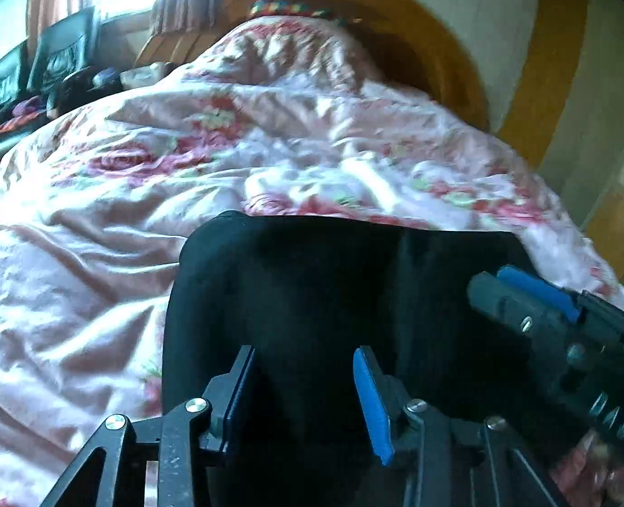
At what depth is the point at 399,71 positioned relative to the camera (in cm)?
136.0

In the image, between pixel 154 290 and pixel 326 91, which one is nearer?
pixel 154 290

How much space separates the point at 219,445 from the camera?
0.060 metres

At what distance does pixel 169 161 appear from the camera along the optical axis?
12.06 inches

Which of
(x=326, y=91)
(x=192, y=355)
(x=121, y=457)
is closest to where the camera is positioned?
(x=121, y=457)

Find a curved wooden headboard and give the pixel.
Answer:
(402,19)

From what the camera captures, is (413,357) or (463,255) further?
(463,255)

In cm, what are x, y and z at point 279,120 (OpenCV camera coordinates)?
(-5.5, -23.2, 44.5)

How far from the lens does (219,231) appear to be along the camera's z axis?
18.4cm

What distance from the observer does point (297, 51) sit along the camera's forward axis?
915mm

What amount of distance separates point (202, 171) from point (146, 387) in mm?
244

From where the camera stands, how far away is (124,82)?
1085 millimetres

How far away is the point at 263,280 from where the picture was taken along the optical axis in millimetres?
155

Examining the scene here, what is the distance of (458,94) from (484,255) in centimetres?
184.9

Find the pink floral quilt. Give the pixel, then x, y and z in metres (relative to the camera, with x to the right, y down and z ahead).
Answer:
(84, 241), at (-0.200, -0.016, 0.186)

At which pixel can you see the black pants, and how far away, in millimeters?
(338, 288), 161 millimeters

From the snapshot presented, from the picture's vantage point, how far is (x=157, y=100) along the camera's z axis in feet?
1.185

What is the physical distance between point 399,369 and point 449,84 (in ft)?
6.346

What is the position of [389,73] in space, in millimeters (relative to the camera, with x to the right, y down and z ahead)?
(464, -1085, 1368)

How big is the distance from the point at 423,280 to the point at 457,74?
1.903m
